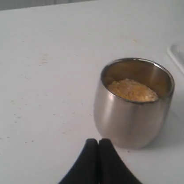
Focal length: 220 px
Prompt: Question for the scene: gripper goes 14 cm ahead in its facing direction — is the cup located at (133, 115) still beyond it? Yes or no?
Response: No

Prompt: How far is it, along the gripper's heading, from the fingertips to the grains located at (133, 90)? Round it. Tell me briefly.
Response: I'd say 11 cm.

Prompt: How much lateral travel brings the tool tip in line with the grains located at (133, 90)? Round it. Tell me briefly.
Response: 4 cm right, more or less.

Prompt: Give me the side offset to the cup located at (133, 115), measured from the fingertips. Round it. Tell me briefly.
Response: 3 cm right, approximately.

